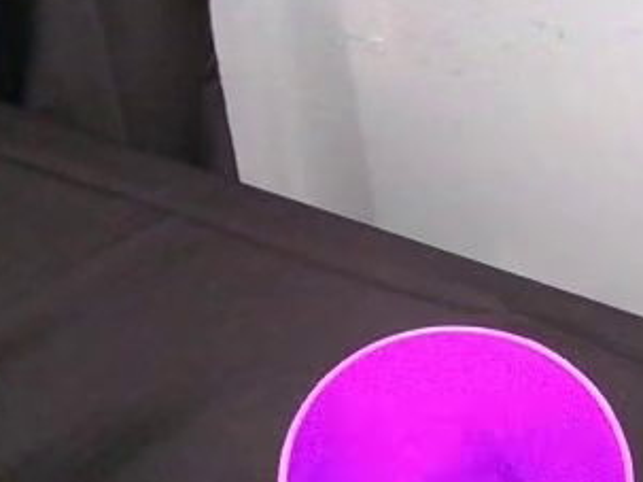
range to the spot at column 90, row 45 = 34.3 in
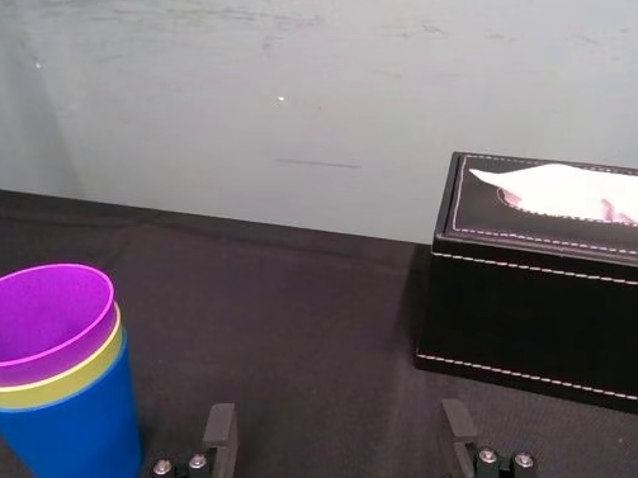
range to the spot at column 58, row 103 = 31.1 in
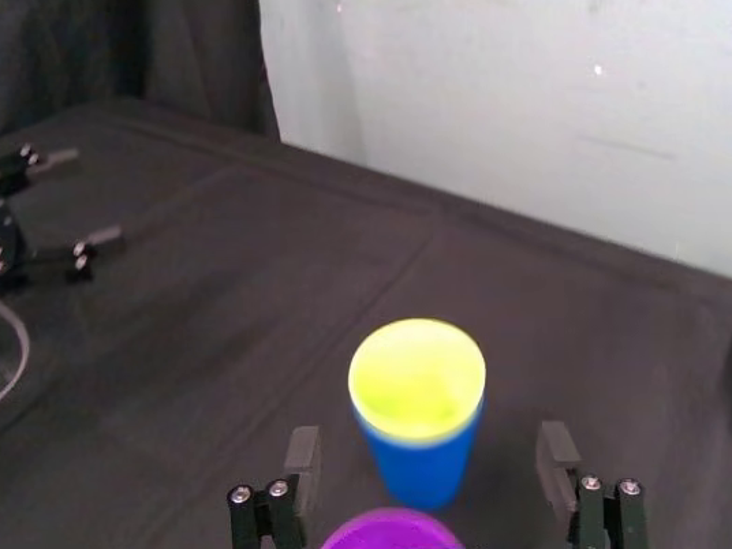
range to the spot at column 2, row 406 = 15.1 in
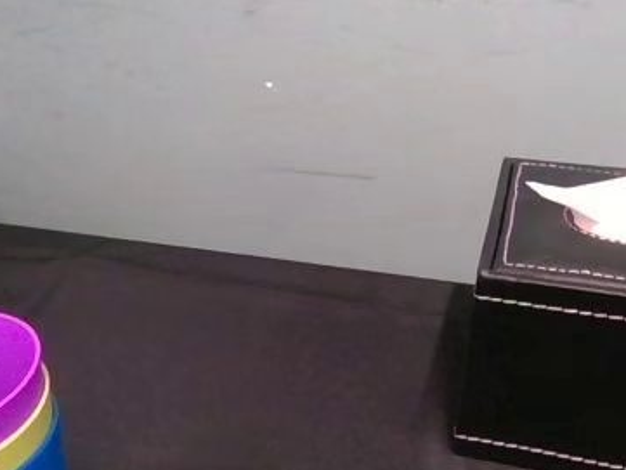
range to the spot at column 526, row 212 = 11.9 in
